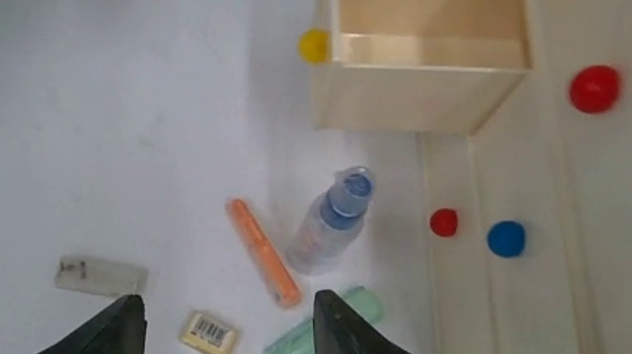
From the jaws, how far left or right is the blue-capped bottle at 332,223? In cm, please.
right: 5.1
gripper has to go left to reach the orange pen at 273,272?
nope
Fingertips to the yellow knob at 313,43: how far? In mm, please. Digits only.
215
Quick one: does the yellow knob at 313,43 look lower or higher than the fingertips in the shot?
higher
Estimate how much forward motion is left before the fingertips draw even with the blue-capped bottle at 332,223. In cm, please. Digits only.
12.5
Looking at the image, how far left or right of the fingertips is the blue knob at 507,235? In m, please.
right: 0.134
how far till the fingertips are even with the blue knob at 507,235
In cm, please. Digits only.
10.3
